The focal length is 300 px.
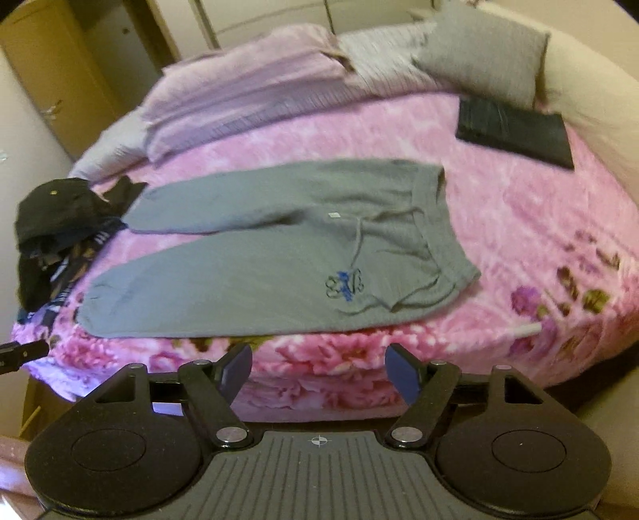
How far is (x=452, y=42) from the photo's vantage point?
706 millimetres

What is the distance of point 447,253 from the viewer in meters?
0.447

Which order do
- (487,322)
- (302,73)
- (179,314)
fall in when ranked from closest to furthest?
(487,322)
(179,314)
(302,73)

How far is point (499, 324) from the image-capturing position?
1.387 feet

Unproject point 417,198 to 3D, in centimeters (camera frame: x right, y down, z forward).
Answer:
(20.1, -16.4, 58.0)

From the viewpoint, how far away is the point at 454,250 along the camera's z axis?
445 millimetres

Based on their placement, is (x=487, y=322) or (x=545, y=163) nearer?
(x=487, y=322)

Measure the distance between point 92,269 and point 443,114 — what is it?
1187mm

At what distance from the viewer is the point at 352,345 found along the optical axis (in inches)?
17.47

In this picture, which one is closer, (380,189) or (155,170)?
(380,189)

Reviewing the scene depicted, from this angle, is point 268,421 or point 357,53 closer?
point 268,421

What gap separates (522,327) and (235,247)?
0.574 meters

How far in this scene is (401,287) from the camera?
1.487 feet

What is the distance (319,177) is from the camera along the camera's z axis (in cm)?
69.7

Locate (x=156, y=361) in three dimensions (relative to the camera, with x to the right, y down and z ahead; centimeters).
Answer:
(-30.4, 15.7, 46.9)

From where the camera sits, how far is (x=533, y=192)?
54.7 cm

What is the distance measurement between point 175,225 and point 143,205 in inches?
9.08

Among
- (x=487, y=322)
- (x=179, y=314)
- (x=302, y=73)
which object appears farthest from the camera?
(x=302, y=73)

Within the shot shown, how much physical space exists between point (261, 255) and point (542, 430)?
0.566 m

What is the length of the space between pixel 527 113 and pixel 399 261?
0.753m

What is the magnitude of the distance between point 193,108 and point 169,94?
0.373ft

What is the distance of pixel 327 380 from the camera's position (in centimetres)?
45.2

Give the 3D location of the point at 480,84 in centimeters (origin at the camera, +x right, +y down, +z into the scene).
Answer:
(52.0, -63.0, 71.3)
